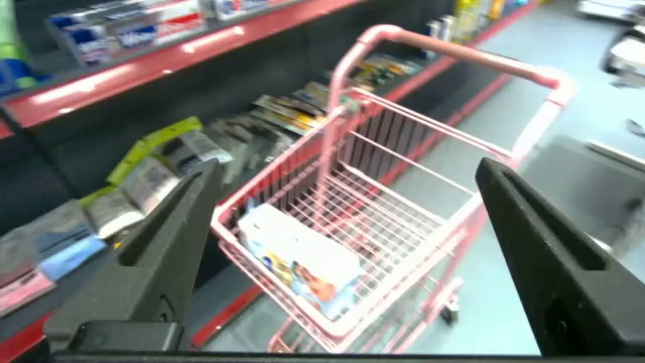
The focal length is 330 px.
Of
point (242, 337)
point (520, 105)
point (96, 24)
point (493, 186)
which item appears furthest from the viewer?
point (520, 105)

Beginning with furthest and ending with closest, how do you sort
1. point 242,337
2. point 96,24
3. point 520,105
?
point 520,105, point 242,337, point 96,24

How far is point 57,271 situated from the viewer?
73.4 centimetres

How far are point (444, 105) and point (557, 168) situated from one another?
644 mm

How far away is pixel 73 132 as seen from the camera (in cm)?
79.3

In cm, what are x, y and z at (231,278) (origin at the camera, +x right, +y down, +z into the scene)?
(-30.4, 33.3, 113.4)

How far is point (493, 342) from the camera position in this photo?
1.099 meters

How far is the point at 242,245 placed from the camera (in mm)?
569

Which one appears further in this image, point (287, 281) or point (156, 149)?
point (156, 149)

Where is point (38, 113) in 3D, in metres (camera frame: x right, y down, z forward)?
(-0.425, -0.105, 0.497)

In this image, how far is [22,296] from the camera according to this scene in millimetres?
701

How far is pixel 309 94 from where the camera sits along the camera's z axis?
1.162m

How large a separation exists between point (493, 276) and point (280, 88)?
1.053 metres

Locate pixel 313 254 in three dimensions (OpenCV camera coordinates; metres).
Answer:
(-0.009, 0.118, 0.536)

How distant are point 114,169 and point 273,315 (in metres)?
0.697

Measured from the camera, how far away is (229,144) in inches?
35.95

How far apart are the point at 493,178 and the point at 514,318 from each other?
1.286 meters

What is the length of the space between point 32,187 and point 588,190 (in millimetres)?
2100

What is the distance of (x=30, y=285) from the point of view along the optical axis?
0.710 metres

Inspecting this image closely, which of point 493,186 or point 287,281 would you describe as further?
point 287,281

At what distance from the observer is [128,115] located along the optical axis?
861mm

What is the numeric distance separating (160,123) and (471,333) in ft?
3.937

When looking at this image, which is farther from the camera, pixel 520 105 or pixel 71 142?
pixel 520 105
